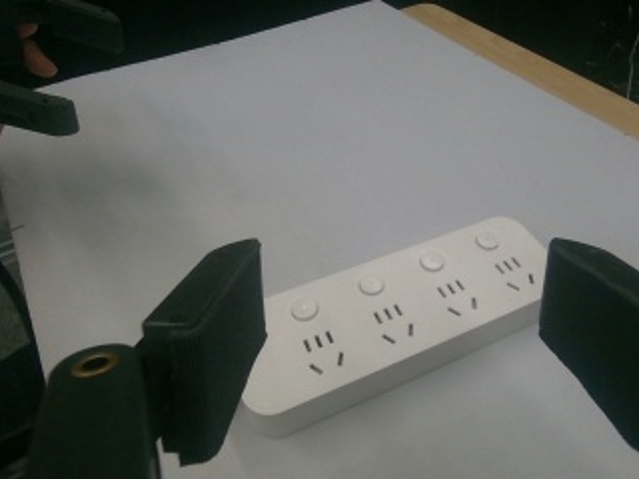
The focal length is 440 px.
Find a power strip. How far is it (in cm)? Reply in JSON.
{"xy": [380, 322], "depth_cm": 24.6}
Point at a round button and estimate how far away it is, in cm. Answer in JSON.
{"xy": [304, 308], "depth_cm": 24.9}
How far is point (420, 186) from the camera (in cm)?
37.1
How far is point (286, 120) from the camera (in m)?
0.431
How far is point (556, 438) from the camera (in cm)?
23.6
